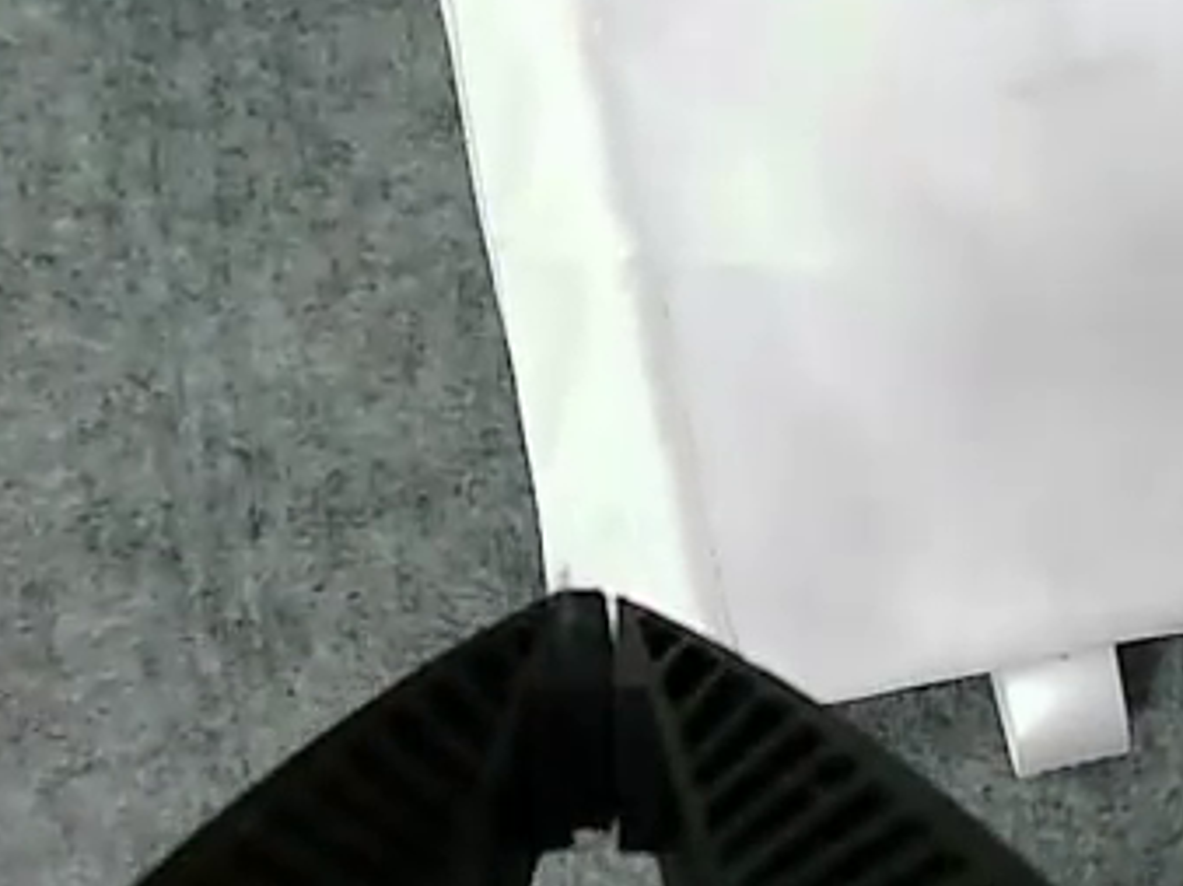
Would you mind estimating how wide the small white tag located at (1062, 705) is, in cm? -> 1.5 cm.
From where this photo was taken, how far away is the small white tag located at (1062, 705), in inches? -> 7.6 in.
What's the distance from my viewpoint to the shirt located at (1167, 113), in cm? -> 19.2 cm.
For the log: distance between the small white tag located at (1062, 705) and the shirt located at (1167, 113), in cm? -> 7.3 cm.
